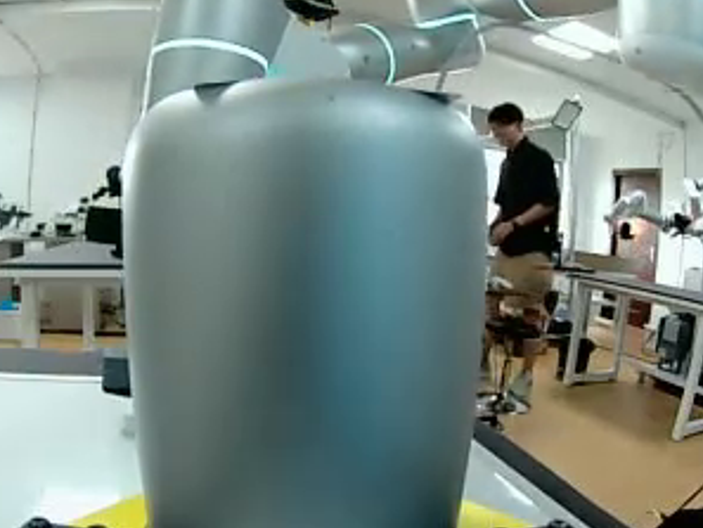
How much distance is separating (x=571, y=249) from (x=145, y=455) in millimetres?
4706

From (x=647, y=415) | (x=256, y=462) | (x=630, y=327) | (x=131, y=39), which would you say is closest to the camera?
(x=256, y=462)

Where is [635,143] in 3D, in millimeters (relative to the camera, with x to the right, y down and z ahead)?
(3612, -1599, 5507)

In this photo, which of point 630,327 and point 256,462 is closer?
point 256,462

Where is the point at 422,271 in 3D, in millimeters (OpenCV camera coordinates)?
(10, 1, 67)

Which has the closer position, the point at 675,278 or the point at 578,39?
the point at 578,39

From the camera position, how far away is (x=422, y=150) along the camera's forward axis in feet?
0.219

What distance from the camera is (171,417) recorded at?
6.5cm

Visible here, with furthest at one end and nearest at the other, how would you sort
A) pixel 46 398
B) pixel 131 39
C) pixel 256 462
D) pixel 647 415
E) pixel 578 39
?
pixel 131 39, pixel 578 39, pixel 647 415, pixel 46 398, pixel 256 462

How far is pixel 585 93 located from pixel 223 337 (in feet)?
19.511

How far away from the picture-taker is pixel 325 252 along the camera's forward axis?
62 millimetres

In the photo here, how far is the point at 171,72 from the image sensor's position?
0.348 metres

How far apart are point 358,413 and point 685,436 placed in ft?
9.917

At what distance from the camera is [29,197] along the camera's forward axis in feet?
14.230

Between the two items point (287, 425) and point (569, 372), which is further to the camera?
point (569, 372)

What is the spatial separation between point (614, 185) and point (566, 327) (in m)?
2.957

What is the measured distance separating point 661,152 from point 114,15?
20.314ft

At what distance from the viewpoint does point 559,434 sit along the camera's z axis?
7.541ft

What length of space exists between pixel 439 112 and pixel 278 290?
3.5cm

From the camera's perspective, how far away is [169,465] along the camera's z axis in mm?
66

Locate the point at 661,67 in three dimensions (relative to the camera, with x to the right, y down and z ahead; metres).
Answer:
(0.311, -0.202, 0.402)

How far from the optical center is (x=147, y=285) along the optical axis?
67 mm

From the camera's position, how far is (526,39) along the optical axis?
12.505 ft
